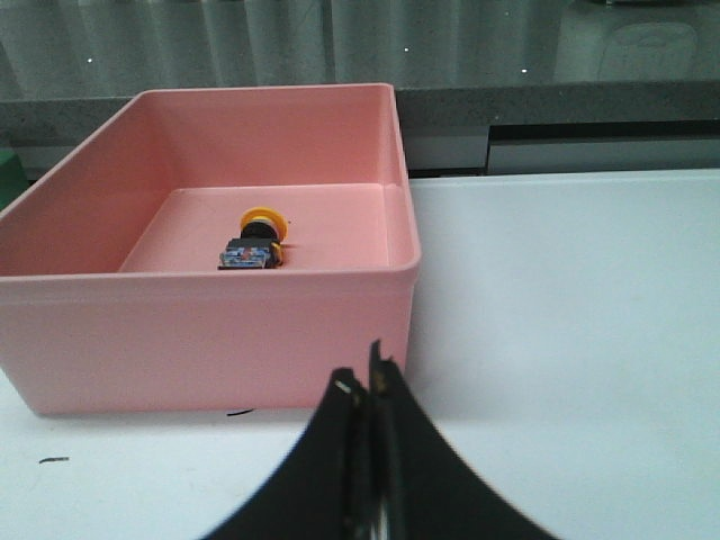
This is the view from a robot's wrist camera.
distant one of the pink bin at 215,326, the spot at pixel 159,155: spot at pixel 159,155
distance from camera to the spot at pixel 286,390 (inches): 12.4
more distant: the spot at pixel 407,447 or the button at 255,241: button at 255,241
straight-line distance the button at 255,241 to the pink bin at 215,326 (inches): 5.8
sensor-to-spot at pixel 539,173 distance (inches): 23.6
